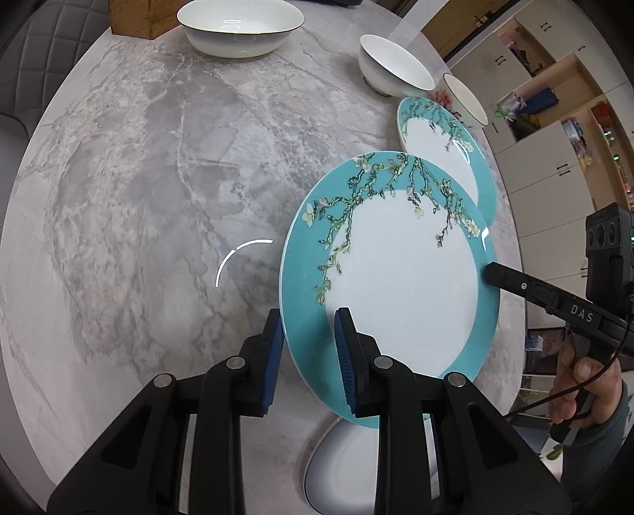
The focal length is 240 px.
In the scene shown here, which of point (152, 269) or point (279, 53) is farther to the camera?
point (279, 53)

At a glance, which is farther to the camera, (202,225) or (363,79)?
(363,79)

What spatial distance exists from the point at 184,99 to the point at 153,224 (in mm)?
139

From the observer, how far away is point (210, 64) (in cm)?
20.9

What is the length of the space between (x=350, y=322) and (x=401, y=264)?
6.6cm

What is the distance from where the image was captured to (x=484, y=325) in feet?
0.53

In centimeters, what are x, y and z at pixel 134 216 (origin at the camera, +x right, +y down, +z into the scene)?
(-14.1, -3.0, 15.9)

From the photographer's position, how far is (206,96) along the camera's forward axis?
20.0cm

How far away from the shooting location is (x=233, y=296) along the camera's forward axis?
17.6 cm

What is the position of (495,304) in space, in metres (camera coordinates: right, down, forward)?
(0.161, 0.044, 0.166)

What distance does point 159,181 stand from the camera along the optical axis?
171 mm

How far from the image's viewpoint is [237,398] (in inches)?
2.55

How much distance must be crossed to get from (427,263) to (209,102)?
24.9 cm

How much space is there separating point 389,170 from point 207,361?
0.19 metres

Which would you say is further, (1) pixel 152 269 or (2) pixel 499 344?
(2) pixel 499 344

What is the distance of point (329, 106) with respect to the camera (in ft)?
0.81

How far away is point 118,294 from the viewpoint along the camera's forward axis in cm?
14.4

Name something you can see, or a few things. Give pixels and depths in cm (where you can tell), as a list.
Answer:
- large white bowl (238, 27)
- white plate (344, 463): 17.0 cm
- smaller white bowl (392, 67)
- dark-rimmed patterned bowl (464, 98): 32.2 cm
